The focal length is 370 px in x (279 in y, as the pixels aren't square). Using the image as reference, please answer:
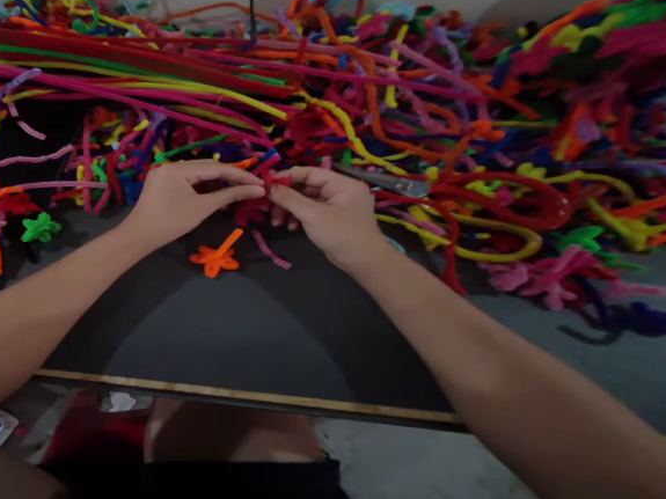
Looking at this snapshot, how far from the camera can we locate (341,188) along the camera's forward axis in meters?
0.337

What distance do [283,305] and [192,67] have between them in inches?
12.17

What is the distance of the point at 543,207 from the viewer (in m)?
0.442

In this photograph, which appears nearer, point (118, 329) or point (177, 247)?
point (118, 329)

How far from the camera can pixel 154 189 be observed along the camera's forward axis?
0.882 feet

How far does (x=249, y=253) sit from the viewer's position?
34.0 centimetres

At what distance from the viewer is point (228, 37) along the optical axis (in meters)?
0.421

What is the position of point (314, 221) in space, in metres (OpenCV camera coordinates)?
(-0.014, -0.031, 0.326)

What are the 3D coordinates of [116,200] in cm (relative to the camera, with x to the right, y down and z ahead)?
(-19.1, -6.5, 30.9)

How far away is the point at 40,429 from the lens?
0.653 metres

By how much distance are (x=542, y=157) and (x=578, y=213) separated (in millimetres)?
82

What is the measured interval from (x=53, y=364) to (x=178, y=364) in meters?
0.098

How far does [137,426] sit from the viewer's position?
1.383 feet

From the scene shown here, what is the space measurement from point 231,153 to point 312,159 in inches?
3.51

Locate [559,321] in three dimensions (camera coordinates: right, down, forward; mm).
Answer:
(167, 79, 425)

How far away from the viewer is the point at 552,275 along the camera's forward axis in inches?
16.77

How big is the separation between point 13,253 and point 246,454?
1.165ft

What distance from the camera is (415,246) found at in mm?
423

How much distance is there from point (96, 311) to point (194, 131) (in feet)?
0.865
